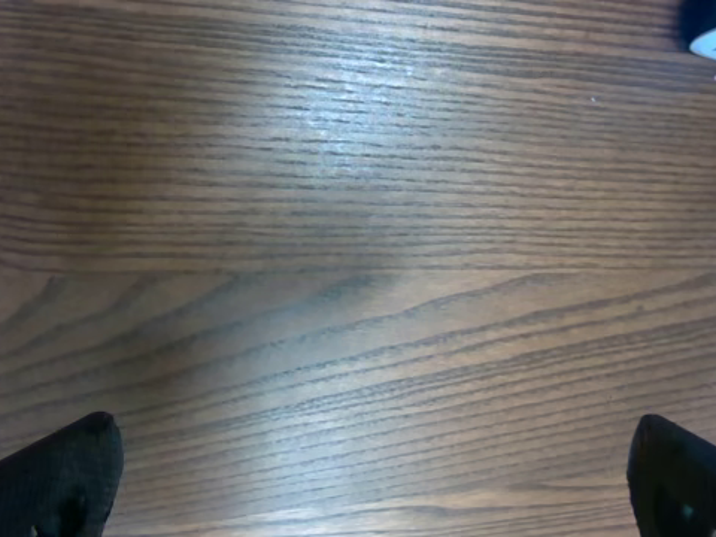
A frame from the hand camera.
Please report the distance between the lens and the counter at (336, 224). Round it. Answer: 19 centimeters
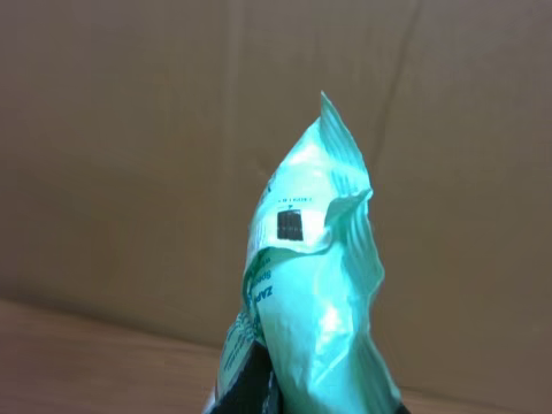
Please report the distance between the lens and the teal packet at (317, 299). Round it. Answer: 7 centimeters
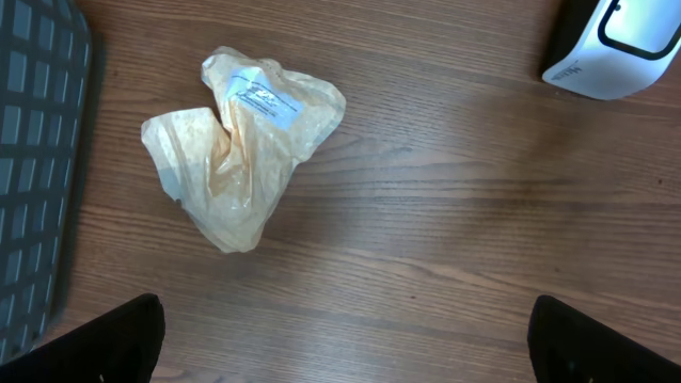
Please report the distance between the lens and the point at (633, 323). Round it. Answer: 40 centimeters
